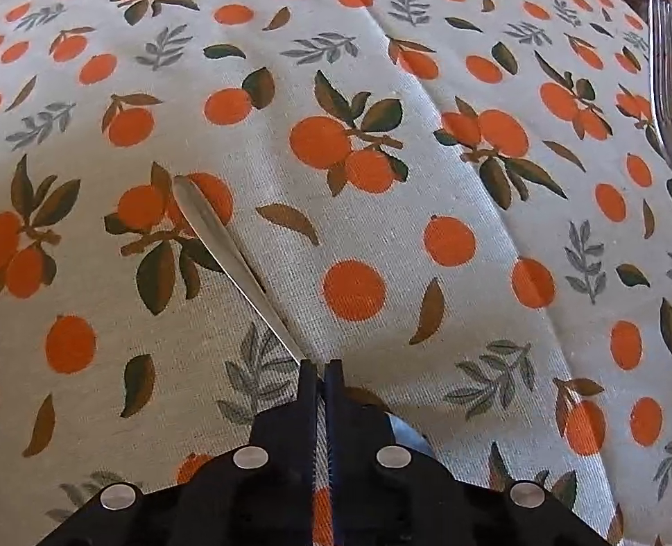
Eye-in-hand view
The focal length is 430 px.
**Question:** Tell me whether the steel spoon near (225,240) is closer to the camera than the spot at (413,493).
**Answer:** no

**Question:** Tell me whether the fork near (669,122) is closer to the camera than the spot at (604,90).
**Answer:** yes

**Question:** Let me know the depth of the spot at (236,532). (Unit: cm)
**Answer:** Estimated at 6.1 cm.

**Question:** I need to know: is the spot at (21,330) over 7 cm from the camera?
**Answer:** yes

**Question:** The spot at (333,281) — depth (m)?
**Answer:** I'd say 0.145 m.

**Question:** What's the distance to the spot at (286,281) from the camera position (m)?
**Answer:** Close to 0.143 m.

